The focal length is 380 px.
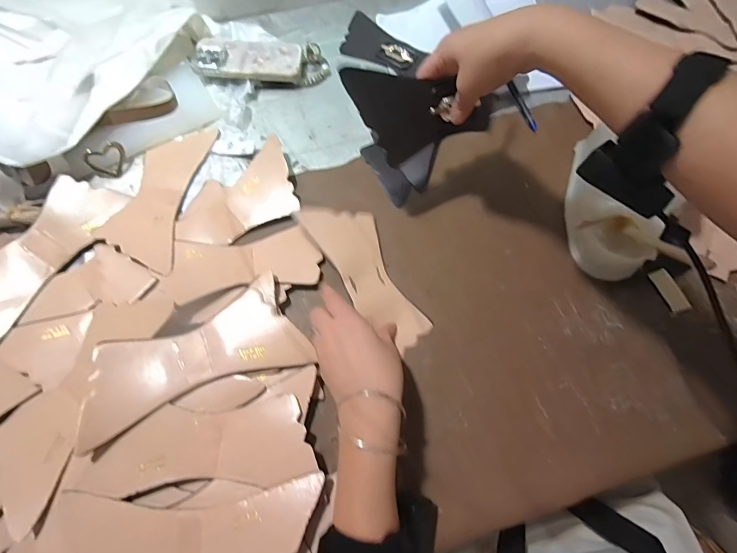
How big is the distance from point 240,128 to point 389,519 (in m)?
0.512

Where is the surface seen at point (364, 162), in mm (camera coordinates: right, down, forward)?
(-6, -157, 527)

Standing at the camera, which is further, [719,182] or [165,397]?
[165,397]

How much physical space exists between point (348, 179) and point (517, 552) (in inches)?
19.46

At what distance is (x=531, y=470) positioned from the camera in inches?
14.96

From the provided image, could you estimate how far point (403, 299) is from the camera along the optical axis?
45.0 cm

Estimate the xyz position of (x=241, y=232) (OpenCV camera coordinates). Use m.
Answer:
(-0.158, -0.055, 0.475)

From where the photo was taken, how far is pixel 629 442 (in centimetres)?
38.8

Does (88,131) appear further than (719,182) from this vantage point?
Yes

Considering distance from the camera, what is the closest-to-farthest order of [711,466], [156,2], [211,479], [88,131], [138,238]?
[211,479] < [138,238] < [88,131] < [156,2] < [711,466]

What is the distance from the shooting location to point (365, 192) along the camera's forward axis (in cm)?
51.1

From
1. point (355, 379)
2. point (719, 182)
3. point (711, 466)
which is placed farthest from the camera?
point (711, 466)

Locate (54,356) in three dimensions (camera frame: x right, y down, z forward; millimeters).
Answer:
(-336, 85, 410)

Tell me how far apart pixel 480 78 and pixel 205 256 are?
13.74 inches

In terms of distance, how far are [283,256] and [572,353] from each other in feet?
1.146

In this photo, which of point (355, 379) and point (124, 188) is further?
point (124, 188)

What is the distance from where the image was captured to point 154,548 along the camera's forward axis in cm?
33.4

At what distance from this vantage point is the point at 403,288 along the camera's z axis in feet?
1.499

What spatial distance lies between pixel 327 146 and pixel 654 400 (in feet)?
1.634

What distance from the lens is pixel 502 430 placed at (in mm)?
395

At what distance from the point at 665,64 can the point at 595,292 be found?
0.890 ft

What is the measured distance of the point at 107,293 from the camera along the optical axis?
434 mm

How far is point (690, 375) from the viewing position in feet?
1.366
